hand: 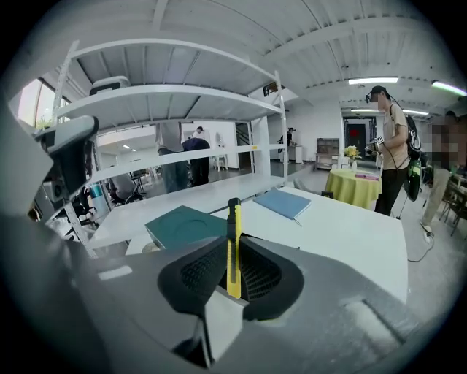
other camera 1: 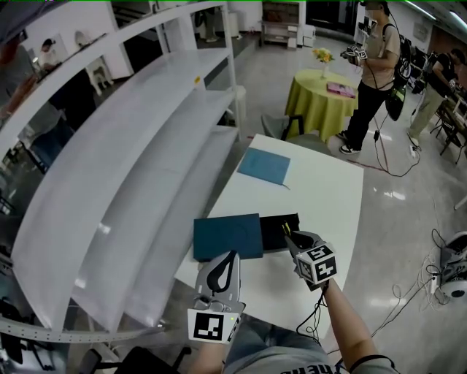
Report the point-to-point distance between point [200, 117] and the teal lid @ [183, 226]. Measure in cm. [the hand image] 119.1
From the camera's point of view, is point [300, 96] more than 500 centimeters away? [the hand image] nope
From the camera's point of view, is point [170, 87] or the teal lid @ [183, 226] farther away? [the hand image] point [170, 87]
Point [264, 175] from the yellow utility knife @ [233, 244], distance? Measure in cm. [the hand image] 146.9
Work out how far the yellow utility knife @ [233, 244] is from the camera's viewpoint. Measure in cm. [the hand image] 10.3
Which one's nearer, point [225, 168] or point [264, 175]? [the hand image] point [264, 175]
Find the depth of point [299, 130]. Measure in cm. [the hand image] 357.5
